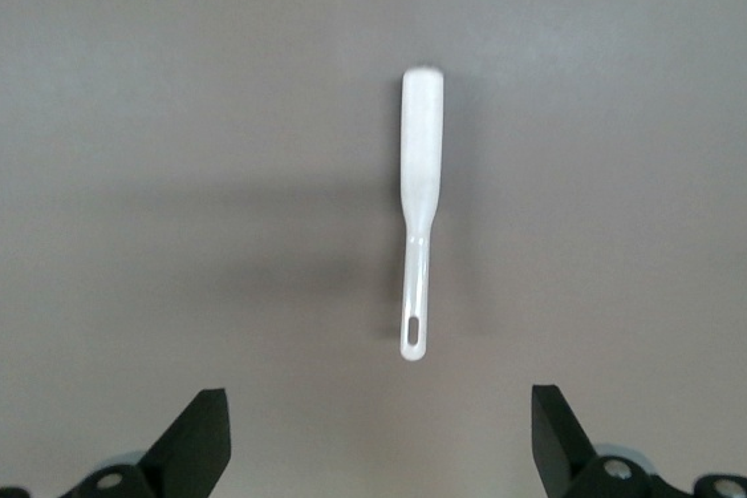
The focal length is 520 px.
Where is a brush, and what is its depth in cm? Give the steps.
Pixel: (418, 193)
Edge pixels: (418, 359), (423, 67)
Span in the image = sqrt((423 - 418)**2 + (359 - 67)**2) = 292 px
Physical span ~ 28.3 cm
Depth = focal length * physical span / span in the image = 520 * 28.3 / 292 = 50.4 cm
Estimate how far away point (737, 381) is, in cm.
57.1
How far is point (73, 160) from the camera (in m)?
0.559
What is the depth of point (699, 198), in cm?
53.2
